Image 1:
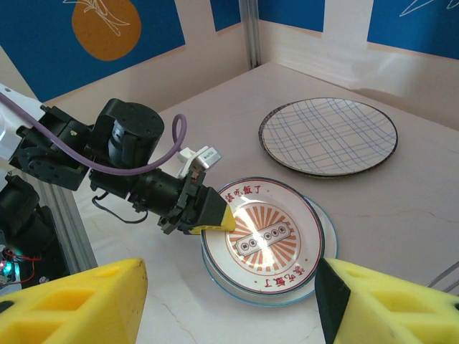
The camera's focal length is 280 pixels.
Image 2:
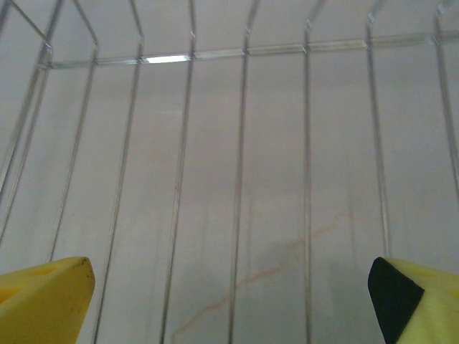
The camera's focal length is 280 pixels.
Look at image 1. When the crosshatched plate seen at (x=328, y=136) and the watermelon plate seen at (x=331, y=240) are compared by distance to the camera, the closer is the watermelon plate.
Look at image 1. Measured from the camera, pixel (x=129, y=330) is 0.081 m away.
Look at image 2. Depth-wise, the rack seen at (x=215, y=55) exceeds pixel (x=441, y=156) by 0.042 m.
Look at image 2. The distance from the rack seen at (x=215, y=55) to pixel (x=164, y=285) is 0.144 m.
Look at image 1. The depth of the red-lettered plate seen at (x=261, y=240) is 0.409 m.
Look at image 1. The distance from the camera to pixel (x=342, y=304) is 0.074 m.
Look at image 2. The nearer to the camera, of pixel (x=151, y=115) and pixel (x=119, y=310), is pixel (x=119, y=310).
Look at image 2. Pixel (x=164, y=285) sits 0.146 m from the camera.
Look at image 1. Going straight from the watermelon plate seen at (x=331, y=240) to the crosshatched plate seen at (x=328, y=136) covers 0.242 m.
